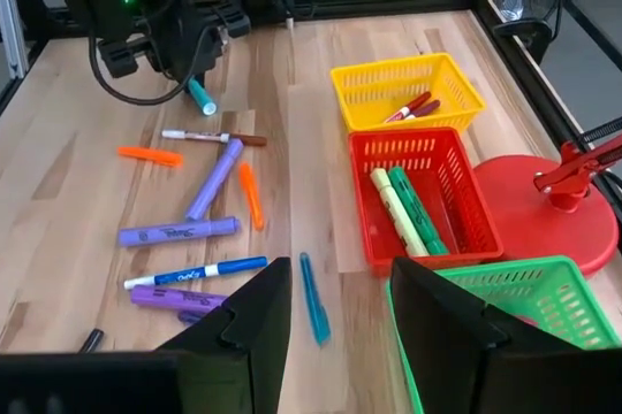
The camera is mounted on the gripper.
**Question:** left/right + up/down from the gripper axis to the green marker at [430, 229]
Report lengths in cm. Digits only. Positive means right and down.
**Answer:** [11, 9]

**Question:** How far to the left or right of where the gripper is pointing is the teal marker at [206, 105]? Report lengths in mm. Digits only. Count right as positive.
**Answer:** -148

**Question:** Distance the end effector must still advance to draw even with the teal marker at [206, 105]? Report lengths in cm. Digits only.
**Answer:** 41

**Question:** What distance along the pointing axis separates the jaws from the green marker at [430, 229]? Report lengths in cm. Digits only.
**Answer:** 23

